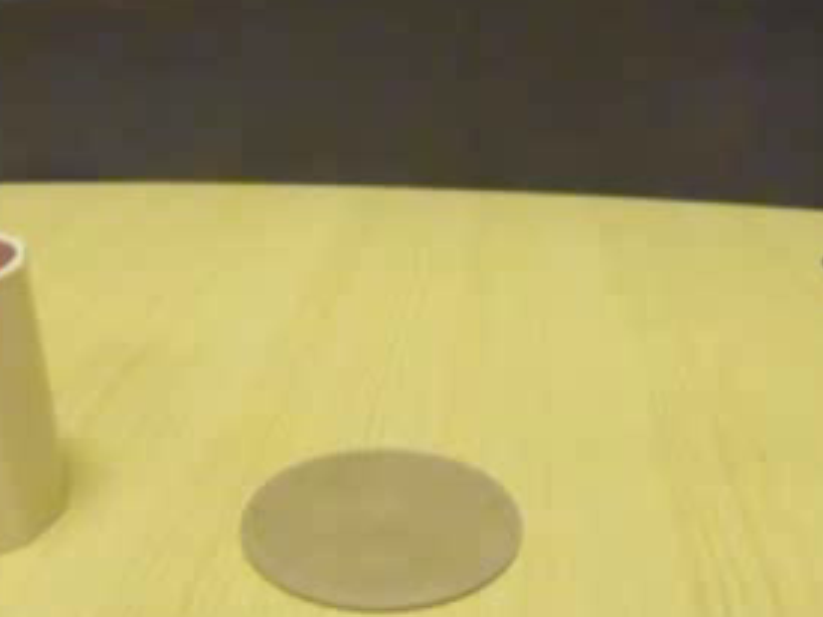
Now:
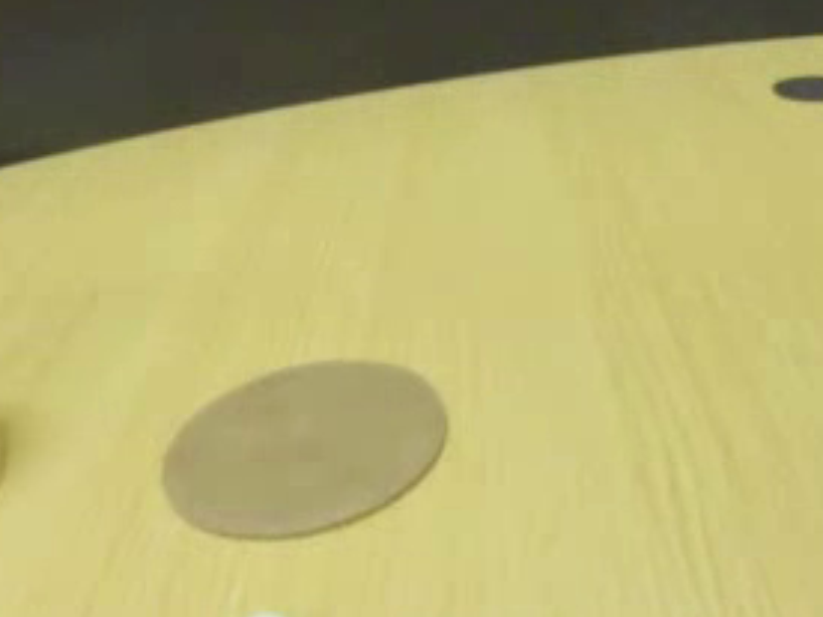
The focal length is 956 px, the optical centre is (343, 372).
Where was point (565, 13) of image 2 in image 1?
[639, 146]
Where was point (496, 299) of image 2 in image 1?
[564, 415]
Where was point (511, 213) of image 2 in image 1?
[577, 334]
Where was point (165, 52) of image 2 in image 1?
[249, 106]
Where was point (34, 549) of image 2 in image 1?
[104, 581]
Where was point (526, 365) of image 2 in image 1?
[593, 483]
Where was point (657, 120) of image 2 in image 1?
[714, 267]
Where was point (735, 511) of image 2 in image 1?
out of view
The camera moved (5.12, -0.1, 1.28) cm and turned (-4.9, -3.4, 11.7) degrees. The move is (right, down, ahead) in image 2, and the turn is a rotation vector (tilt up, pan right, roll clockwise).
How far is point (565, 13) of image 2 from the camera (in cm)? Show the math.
Match in image 1: (639, 146)
Lens distortion: too large to triangulate
Depth by eye: about 60.4 cm
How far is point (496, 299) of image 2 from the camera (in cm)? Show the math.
Match in image 1: (564, 415)
Lens distortion: too large to triangulate
Depth by eye: about 35.1 cm
